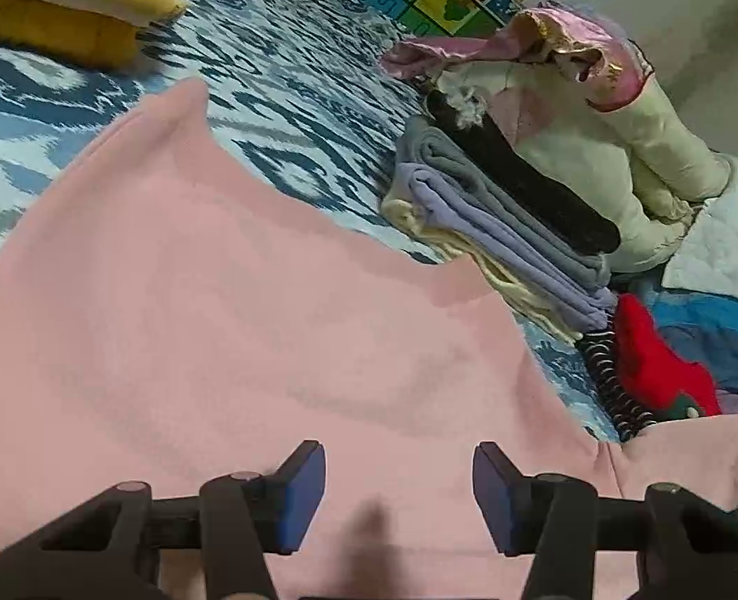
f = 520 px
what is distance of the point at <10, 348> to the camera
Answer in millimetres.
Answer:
135 mm
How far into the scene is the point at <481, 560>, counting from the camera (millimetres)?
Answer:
210 mm
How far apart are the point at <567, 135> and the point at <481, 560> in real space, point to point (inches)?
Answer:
31.4 in
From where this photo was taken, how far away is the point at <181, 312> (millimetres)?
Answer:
200 mm
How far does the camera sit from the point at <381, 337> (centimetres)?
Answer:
28.7 cm
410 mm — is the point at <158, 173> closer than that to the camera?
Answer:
yes
